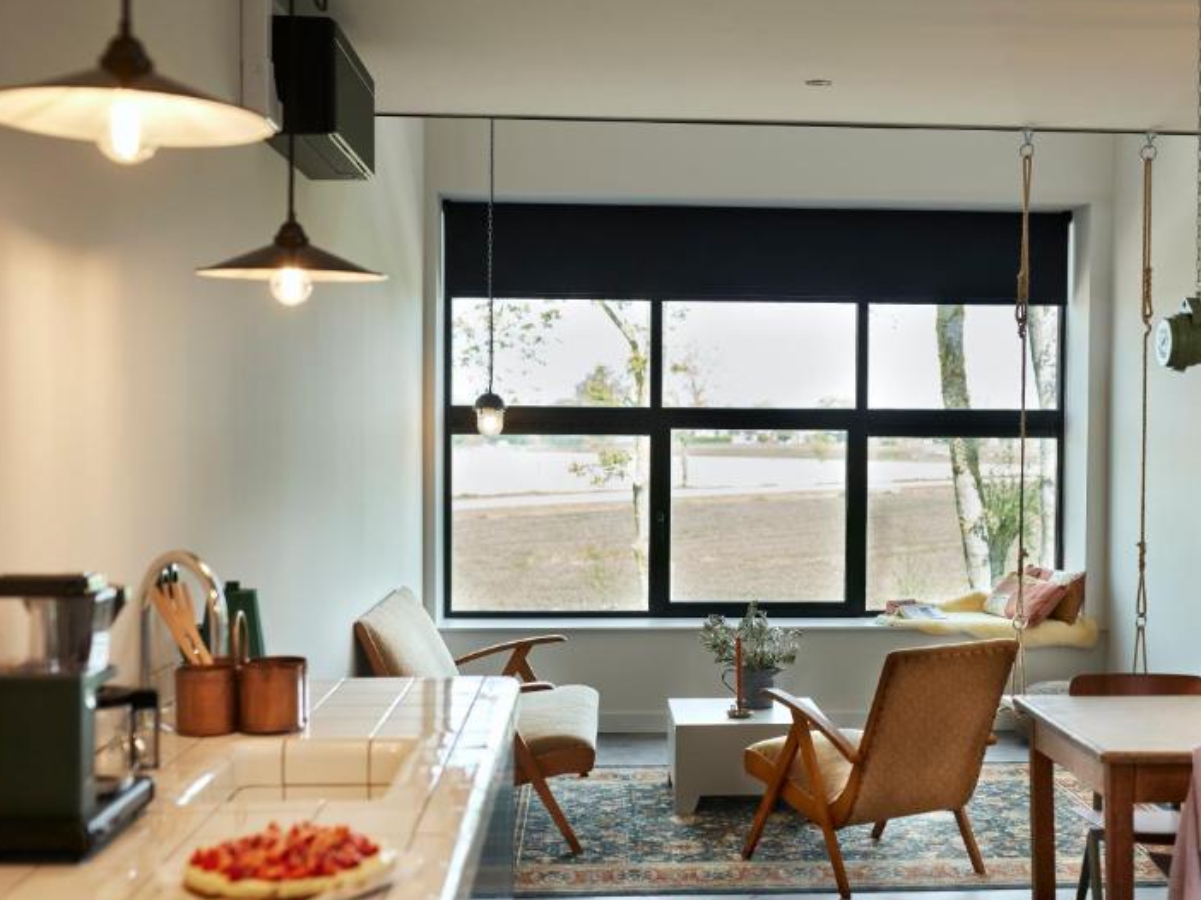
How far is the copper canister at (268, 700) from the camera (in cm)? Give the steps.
Endpoints: (272, 655), (272, 735)
Physical span ≈ 16.0 cm
Apparent span = 735 − 655 = 80 px
Focal length ≈ 1480 px
Depth = focal length × physical span / apparent span = 1480 × 16.0 / 80 = 296.0 cm
